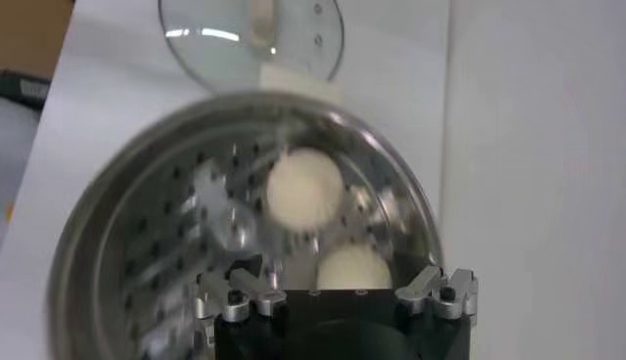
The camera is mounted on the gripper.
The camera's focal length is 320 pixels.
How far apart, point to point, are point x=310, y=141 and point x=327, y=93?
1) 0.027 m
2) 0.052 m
2) 0.052 m
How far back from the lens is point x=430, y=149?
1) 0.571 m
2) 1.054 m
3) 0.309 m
1) 0.571 m
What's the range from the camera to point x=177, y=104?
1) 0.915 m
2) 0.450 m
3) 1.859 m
2) 0.450 m
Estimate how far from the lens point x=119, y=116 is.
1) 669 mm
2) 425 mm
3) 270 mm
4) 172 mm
2) 425 mm
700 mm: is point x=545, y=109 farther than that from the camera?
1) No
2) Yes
1) No
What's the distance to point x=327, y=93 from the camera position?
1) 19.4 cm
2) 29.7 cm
2) 29.7 cm
